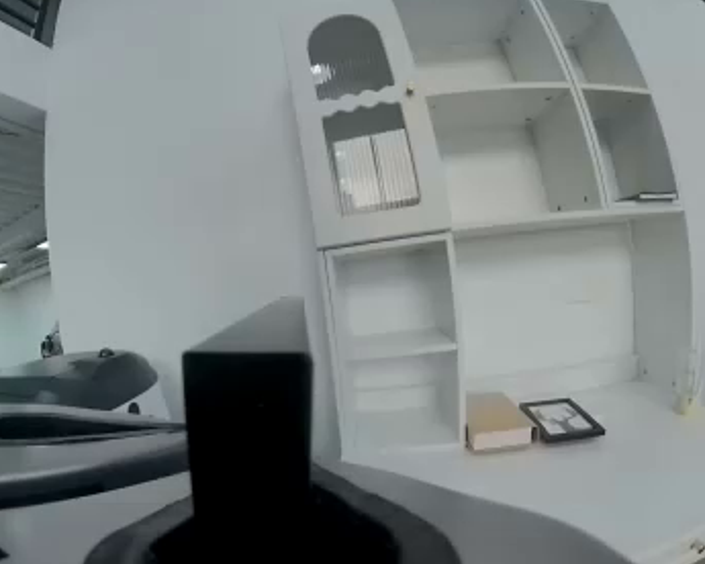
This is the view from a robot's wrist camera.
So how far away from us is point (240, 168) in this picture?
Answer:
94.9 centimetres
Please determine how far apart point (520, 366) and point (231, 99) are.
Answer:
128.5 centimetres
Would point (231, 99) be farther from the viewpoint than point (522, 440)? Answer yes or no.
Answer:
yes
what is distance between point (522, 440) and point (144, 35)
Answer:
196.6 centimetres
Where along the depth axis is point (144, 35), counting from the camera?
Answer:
97.0 centimetres
